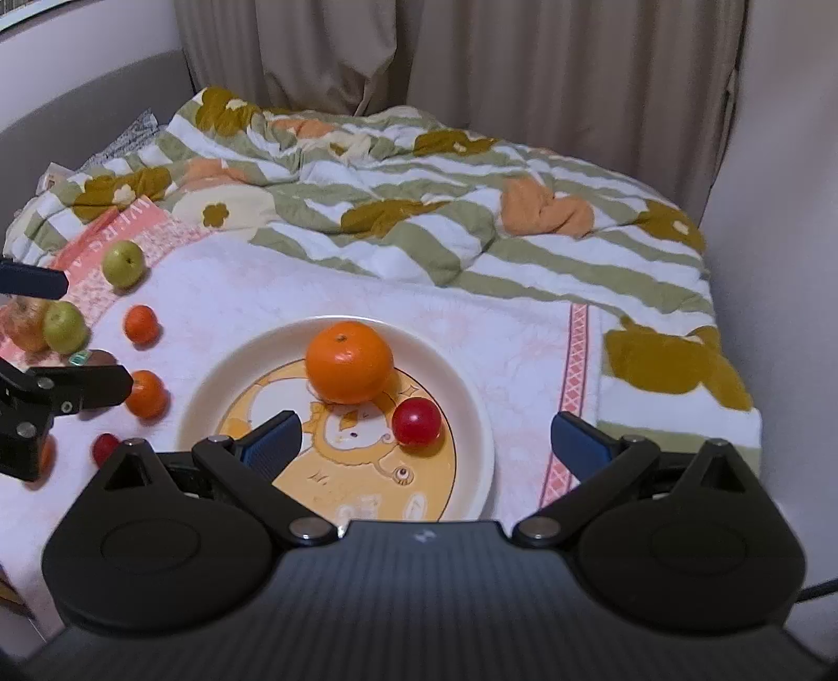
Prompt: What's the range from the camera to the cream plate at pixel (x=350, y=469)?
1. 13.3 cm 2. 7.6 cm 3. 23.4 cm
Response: 3

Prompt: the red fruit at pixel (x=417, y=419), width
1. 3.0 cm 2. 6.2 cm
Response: 1

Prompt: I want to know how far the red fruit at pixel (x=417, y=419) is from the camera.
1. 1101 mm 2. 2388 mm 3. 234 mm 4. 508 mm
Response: 3

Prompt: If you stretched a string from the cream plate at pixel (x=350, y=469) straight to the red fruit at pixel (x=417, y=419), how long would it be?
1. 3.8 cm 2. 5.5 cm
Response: 2

